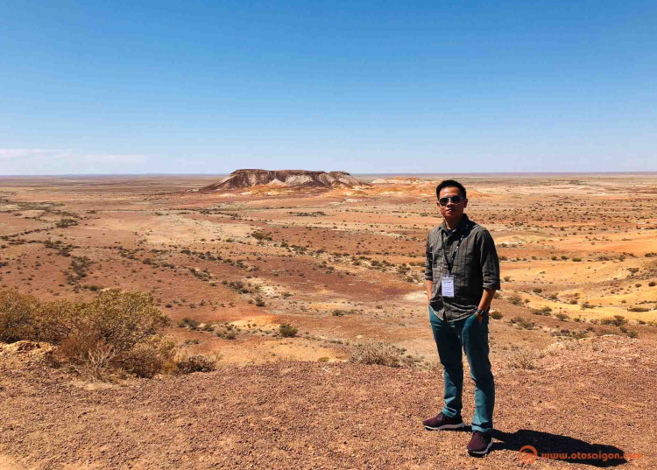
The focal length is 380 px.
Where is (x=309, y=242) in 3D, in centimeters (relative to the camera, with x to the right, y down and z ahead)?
(-202, 85, 4031)

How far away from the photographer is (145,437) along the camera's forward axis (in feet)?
14.2

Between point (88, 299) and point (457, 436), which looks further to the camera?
point (88, 299)

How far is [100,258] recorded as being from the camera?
98.6 ft

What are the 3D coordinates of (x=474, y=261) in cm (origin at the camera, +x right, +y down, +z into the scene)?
(147, 26, 378)

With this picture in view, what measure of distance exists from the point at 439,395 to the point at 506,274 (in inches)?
911

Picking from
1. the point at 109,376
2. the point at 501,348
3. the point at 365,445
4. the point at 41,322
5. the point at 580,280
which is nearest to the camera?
the point at 365,445

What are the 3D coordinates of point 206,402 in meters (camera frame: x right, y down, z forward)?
(-1.69, 2.31, 5.20)

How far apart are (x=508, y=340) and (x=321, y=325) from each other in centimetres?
717

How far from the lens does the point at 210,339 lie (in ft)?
45.5

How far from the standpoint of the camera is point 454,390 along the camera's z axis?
4305mm

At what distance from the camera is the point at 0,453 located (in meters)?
4.01

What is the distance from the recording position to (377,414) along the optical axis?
15.8ft

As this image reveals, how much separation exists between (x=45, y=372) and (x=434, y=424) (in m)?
6.02

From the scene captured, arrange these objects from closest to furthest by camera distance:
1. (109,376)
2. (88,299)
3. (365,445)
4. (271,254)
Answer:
1. (365,445)
2. (109,376)
3. (88,299)
4. (271,254)

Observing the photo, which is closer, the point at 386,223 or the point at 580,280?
the point at 580,280

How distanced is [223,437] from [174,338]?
10353mm

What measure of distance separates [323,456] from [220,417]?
154 centimetres

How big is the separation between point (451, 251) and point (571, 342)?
6.07 m

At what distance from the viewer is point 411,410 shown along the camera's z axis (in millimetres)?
4938

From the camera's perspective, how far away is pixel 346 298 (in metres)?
20.9

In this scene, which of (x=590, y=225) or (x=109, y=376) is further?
(x=590, y=225)

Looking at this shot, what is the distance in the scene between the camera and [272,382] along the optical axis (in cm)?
599
